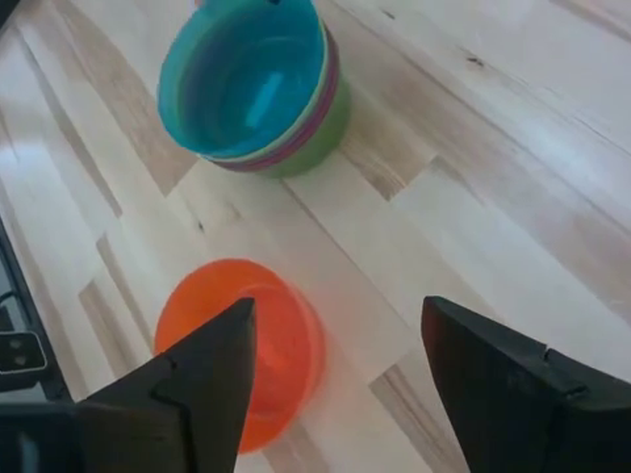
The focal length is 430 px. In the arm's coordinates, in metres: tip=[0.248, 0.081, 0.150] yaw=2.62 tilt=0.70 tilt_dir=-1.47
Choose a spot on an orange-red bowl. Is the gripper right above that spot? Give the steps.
Orange-red bowl: at (283, 344)
Where the gripper would land: (438, 317)
Gap right in the image: about -0.104 m
Gap up in the image: about -0.018 m
Image right, in the arm's axes = (cos(yaw), sin(yaw)) = (cos(2.62), sin(2.62)) = (-0.867, 0.498)
Image up, in the arm's axes = (-sin(yaw), cos(yaw)) = (-0.498, -0.867)
Move = gap right * image right + gap up * image up = -0.104 * (-0.867, 0.498) + (-0.018) * (-0.498, -0.867) = (0.099, -0.036) m
Goal = tip + move = (0.248, 0.081) + (0.099, -0.036) = (0.347, 0.045) m
Distance to move = sqrt(0.099^2 + (-0.036)^2) = 0.105 m
Lined up (within 0.02 m)? 0.105 >= 0.02, so no
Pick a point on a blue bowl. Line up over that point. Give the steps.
Blue bowl: at (246, 79)
Where the gripper would land: (438, 317)
Gap right in the image: about -0.128 m
Gap up in the image: about 0.179 m
Image right, in the arm's axes = (cos(yaw), sin(yaw)) = (cos(2.62), sin(2.62)) = (-0.867, 0.498)
Image up, in the arm's axes = (-sin(yaw), cos(yaw)) = (-0.498, -0.867)
Move = gap right * image right + gap up * image up = -0.128 * (-0.867, 0.498) + 0.179 * (-0.498, -0.867) = (0.022, -0.219) m
Goal = tip + move = (0.248, 0.081) + (0.022, -0.219) = (0.270, -0.138) m
Distance to move = sqrt(0.022^2 + (-0.219)^2) = 0.220 m
Lined up before moving (within 0.02 m)? 0.220 >= 0.02, so no
